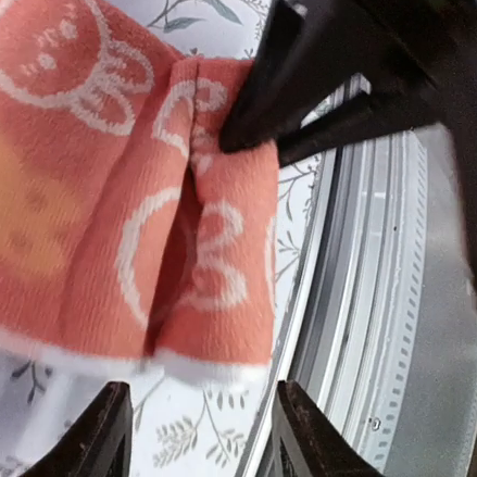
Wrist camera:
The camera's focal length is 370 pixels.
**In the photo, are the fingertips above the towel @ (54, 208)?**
no

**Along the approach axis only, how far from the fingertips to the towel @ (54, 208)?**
roughly 3.8 centimeters

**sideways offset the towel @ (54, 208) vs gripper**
left 4.7 centimeters

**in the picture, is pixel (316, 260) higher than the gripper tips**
yes

